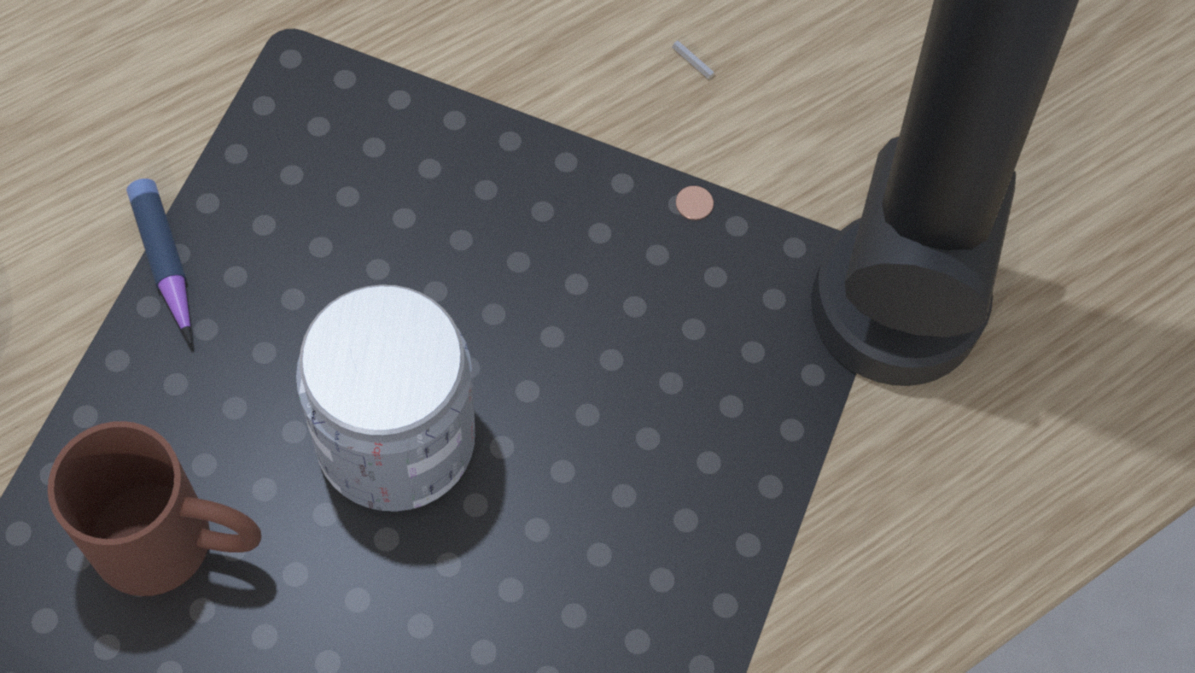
At what distance from the camera does the jar near (387,397) appear?
Approx. 84.6cm.
How far off is the marker near (160,248) from whoever took this picture?
Approx. 98.2cm.
Can you tell how far the coin near (694,202) is from the camera?
Approx. 102.9cm.
how far the jar near (387,397) from the marker near (160,248)
Approx. 21.7cm.
Estimate the camera's range to the point at (289,371).
Approx. 97.4cm.
Distance of the coin near (694,202) relative to the point at (108,160)?
Approx. 35.4cm.
